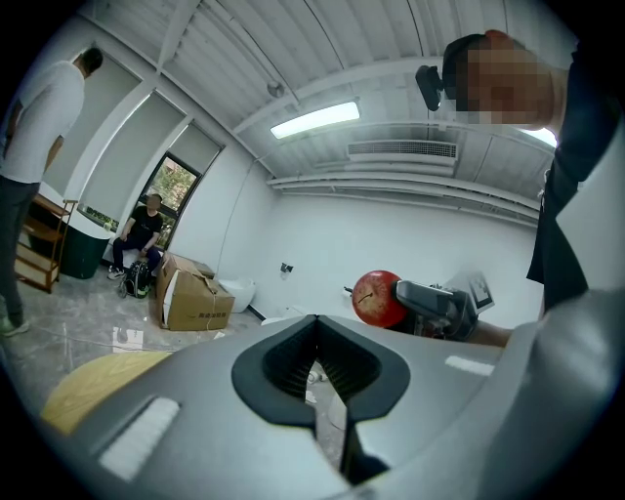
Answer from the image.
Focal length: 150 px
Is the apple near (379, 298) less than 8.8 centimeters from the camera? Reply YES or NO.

NO

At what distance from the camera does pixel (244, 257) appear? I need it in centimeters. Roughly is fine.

~287 centimeters

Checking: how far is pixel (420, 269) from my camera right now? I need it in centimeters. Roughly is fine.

~159 centimeters

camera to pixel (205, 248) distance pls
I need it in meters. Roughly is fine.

~2.25 meters

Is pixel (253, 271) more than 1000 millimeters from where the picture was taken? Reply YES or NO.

YES

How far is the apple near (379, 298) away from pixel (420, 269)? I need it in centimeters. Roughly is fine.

~192 centimeters

